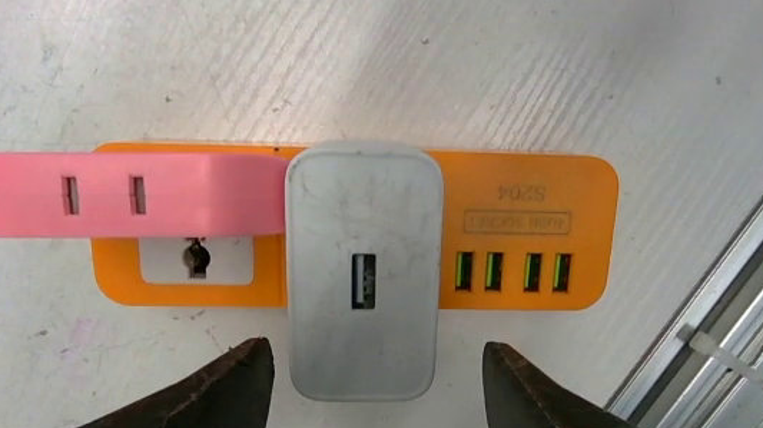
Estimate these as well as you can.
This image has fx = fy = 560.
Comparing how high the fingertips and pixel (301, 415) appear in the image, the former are higher.
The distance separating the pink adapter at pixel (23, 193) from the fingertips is 8.6 cm.
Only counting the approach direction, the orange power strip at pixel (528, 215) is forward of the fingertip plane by 4.5 cm.
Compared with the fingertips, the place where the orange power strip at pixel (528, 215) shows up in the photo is higher.
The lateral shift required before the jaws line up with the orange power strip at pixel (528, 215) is 4.6 cm to the right.
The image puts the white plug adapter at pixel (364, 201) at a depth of 11.2 cm.
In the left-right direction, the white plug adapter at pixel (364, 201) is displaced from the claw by 0.1 cm to the left.
